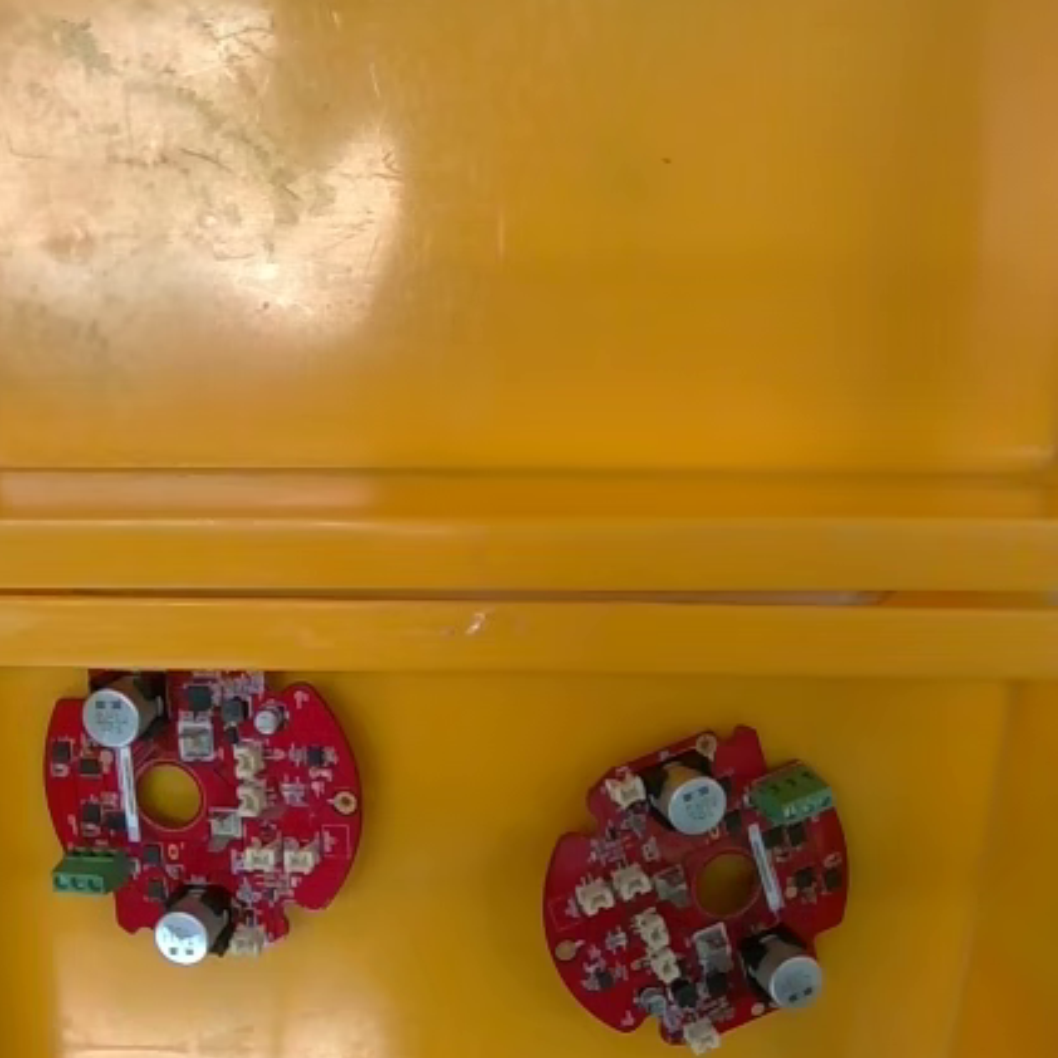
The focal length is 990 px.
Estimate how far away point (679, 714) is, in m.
0.275
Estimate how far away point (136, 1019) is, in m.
0.300
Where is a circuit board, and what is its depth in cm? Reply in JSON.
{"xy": [632, 918], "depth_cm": 27.6}
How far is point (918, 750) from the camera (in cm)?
27.9
